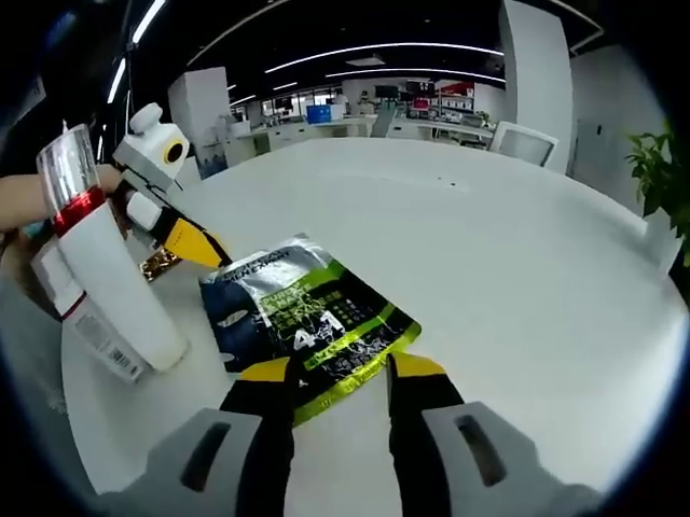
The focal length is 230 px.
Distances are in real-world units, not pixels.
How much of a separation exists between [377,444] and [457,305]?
0.357 ft

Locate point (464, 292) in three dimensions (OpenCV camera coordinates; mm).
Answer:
(94, 26, 156)

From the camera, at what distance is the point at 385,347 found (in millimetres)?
124

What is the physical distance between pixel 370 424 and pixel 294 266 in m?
0.139

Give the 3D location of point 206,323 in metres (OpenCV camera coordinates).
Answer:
(-0.107, 0.051, 0.151)

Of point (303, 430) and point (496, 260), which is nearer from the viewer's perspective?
point (303, 430)

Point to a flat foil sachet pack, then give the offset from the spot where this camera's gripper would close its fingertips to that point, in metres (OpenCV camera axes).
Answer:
(307, 323), offset (-0.034, -0.013, 0.015)

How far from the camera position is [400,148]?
0.640m

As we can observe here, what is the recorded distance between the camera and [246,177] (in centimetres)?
51.0

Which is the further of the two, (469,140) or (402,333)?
(469,140)

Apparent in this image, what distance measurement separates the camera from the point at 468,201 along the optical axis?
290mm

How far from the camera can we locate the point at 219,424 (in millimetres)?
50

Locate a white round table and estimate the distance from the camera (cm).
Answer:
(518, 249), 19.2 cm

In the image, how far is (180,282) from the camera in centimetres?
19.4

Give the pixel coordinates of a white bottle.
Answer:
[108,280]

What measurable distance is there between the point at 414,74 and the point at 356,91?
4.856 feet

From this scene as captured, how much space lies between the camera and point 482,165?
48.3 cm

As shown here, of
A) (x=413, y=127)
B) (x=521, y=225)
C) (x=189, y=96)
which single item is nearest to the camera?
(x=521, y=225)

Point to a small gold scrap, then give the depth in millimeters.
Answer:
[163, 261], 225 millimeters

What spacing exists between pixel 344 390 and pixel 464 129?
2545mm

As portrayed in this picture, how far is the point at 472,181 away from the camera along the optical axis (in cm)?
36.6
